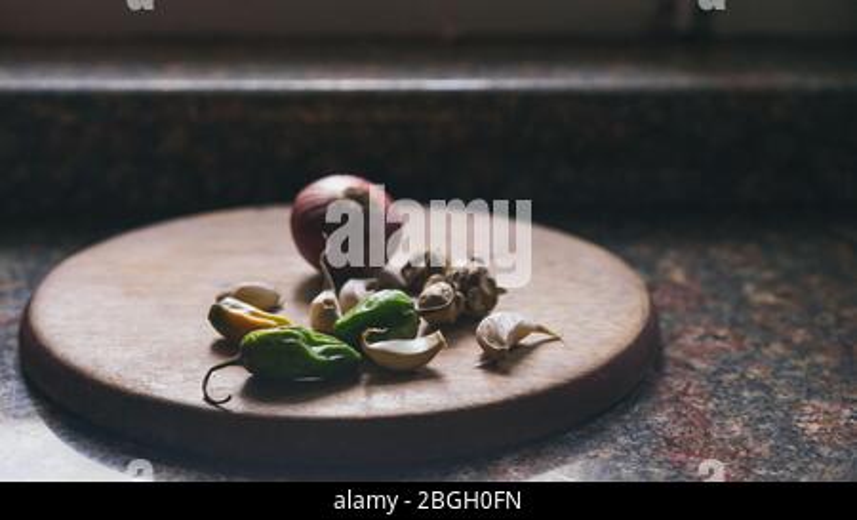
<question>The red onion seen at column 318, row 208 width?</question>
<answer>About 2.0 inches.</answer>
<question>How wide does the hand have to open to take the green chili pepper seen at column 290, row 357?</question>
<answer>1.0 inches</answer>
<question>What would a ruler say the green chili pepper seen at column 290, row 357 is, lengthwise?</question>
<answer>Approximately 2.7 inches.</answer>
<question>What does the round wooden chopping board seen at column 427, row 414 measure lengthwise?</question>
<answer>11.7 inches end to end.</answer>
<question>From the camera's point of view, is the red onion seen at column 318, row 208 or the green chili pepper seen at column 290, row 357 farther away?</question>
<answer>the red onion</answer>
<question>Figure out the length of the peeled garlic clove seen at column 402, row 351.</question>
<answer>1.5 inches.</answer>
